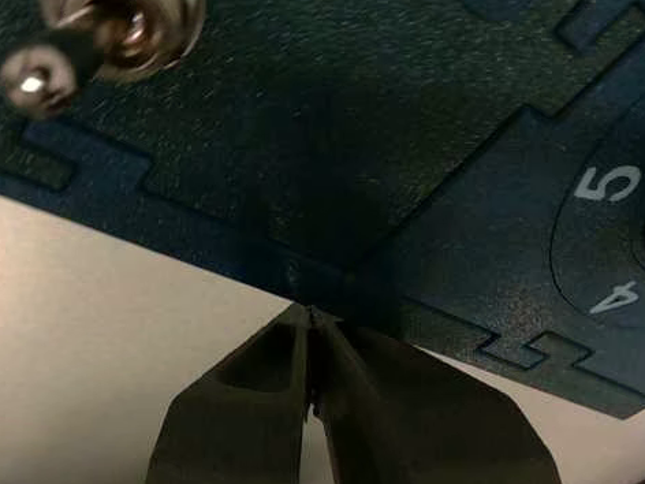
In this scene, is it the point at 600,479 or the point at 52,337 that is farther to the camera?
the point at 600,479

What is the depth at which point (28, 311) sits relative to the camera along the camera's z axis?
0.215 metres

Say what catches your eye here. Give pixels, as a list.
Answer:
- toggle switch [110, 15]

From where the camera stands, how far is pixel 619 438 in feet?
1.294

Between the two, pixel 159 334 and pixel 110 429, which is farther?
pixel 110 429

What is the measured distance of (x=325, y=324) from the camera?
0.118 meters

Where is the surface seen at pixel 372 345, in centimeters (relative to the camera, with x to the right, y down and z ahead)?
(0.9, 1.9, 10.8)

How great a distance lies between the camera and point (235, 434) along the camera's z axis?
0.076 m

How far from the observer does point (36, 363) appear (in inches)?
9.37

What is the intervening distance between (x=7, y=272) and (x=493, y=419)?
0.592 feet

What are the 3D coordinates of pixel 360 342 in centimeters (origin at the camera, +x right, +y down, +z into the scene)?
(0.7, 1.8, 11.0)

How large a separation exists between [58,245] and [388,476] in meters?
0.155

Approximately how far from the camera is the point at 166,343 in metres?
0.244

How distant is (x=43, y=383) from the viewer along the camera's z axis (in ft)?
0.818

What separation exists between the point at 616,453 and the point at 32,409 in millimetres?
369

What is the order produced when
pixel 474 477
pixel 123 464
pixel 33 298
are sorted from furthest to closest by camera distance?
pixel 123 464 → pixel 33 298 → pixel 474 477

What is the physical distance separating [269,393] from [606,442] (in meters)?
0.377

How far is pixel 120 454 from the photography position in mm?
305
